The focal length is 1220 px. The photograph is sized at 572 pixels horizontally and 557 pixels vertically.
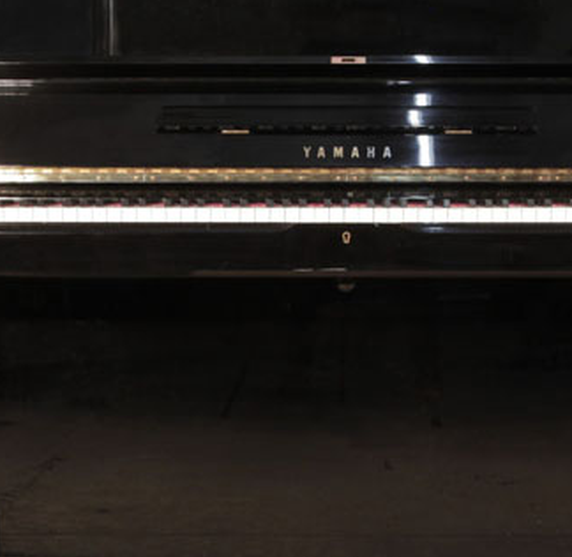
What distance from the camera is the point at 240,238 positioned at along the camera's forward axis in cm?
222

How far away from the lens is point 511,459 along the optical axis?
8.39 ft

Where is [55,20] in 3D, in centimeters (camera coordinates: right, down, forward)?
(-47, -53, 250)

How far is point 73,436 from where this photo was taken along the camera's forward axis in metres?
2.58

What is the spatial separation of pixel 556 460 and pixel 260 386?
64cm

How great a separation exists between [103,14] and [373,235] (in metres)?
0.76

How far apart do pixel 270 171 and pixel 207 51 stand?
0.35 m

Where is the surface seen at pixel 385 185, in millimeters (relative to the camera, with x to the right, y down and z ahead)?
(187, -174, 2287)

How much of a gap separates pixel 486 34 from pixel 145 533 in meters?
1.27

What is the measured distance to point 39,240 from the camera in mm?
2240

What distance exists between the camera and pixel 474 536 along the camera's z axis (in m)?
2.59

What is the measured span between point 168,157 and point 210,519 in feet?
2.62

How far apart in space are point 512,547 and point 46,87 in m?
1.35

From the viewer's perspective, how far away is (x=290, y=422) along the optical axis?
258 centimetres

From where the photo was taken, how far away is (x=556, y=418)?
2.53m

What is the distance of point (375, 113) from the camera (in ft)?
7.75

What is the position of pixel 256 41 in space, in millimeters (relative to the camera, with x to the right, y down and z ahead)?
(-60, -486, 2498)

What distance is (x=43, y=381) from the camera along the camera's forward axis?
2558 millimetres
